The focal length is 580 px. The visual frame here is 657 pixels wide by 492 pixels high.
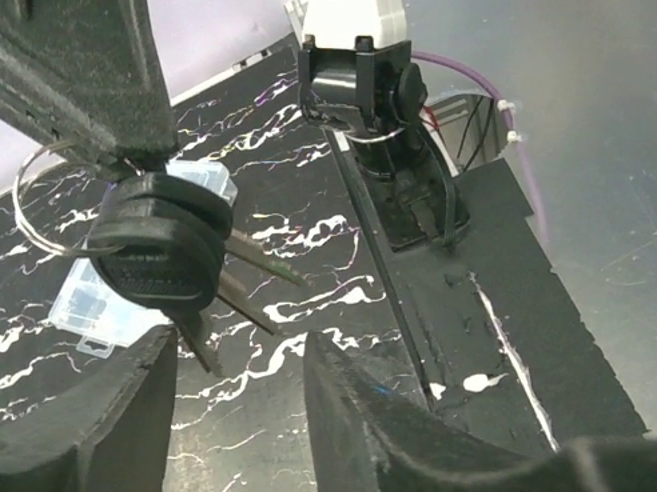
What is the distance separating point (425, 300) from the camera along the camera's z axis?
48.2cm

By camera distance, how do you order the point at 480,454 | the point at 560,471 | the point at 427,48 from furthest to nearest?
the point at 427,48
the point at 480,454
the point at 560,471

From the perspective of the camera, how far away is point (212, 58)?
744mm

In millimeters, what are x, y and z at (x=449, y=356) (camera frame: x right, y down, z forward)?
(90, 85, 453)

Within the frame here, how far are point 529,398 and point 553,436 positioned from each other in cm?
3.0

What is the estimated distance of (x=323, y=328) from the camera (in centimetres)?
49.3

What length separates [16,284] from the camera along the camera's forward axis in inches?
25.36

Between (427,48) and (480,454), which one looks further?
(427,48)

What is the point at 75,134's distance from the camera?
0.10 metres

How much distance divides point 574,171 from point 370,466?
1.571 ft

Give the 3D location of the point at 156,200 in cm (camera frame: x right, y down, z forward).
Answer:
(-3.0, -0.8, 9.7)

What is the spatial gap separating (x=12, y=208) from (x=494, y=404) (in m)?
0.63

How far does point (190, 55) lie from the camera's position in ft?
2.40

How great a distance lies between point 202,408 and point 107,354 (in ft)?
0.43

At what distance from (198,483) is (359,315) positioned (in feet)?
0.63

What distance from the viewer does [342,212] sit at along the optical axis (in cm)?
55.0

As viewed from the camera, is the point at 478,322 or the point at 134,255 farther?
the point at 478,322

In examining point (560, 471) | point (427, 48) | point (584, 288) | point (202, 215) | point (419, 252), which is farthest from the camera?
point (427, 48)

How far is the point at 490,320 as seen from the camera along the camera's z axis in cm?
45.9

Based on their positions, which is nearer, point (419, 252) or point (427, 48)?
point (419, 252)

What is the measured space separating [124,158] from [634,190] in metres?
0.46

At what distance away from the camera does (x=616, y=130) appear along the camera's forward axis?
50.7cm

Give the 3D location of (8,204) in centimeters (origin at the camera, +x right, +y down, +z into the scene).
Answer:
(-43.0, -5.7, 72.7)
